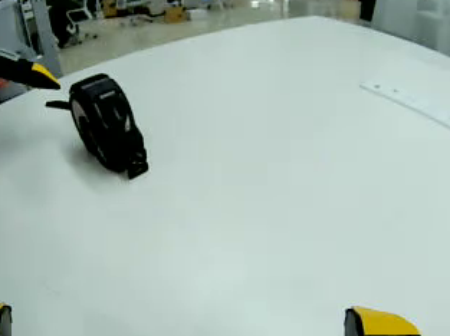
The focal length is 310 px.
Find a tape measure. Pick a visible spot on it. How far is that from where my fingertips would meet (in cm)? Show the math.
Where the fingertips would meet: pixel (189, 298), depth ≈ 12.5 cm
Tape measure: pixel (107, 124), depth ≈ 28.8 cm
Ahead = object depth − fingertip depth = 28.8 − 12.5 = 16.3 cm
Right of the fingertips ≈ -7.5 cm
Down from the fingertips ≈ -9.6 cm
Total distance = √(ahead² + right² + down²) = √(16.3² + (-7.5)² + (-9.6)²) = 20.3 cm
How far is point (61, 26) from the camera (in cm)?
400.2
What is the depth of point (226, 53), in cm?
61.1
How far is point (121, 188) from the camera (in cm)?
28.9
